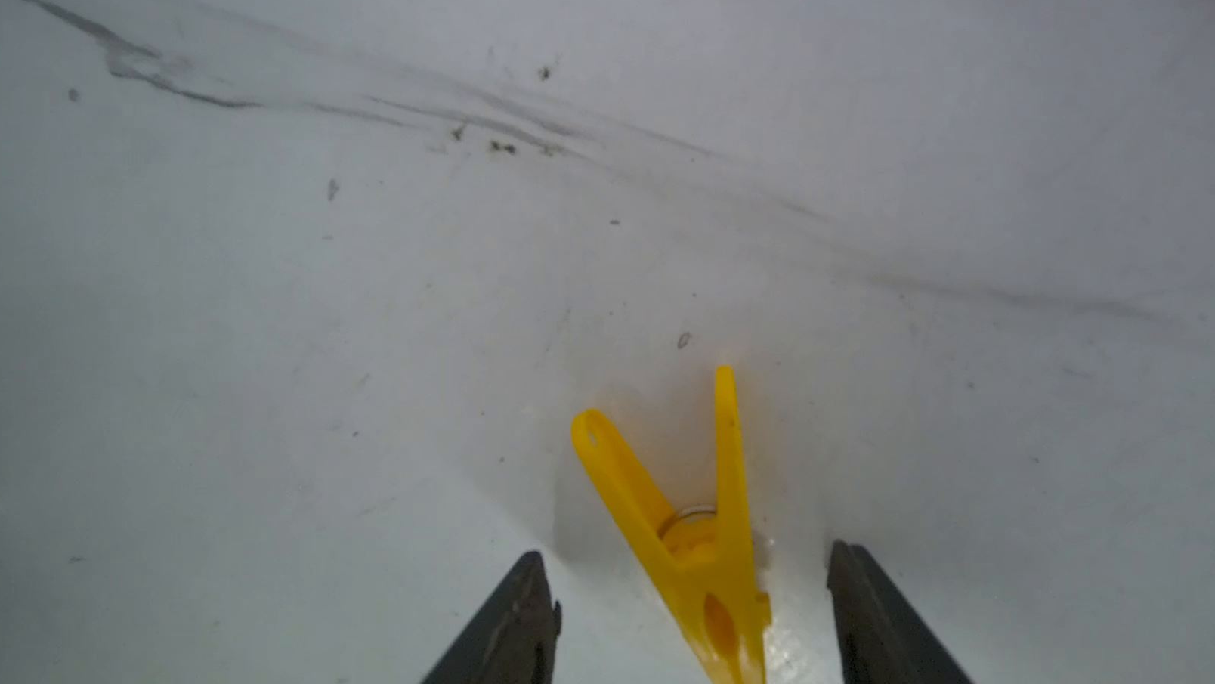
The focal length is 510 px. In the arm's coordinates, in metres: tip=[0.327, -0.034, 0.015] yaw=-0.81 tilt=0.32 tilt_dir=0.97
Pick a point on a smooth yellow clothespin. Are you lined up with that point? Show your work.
Smooth yellow clothespin: at (691, 548)
Spot straight below the gripper: (674, 567)
Error right in the picture ≈ 0.003 m
Error up in the picture ≈ 0.004 m
Picture right, in the arm's axes = (cos(yaw), sin(yaw)) = (cos(-0.81), sin(-0.81)) = (0.689, -0.724)
Picture up, in the arm's axes = (-sin(yaw), cos(yaw)) = (0.724, 0.689)
Move = error right * picture right + error up * picture up = 0.003 * (0.689, -0.724) + 0.004 * (0.724, 0.689) = (0.005, 0.001) m
Target = tip + move = (0.327, -0.034) + (0.005, 0.001) = (0.332, -0.033) m
Distance to move = sqrt(0.005^2 + 0.001^2) = 0.005 m
Lined up (within 0.02 m)? 0.005 < 0.02, so yes
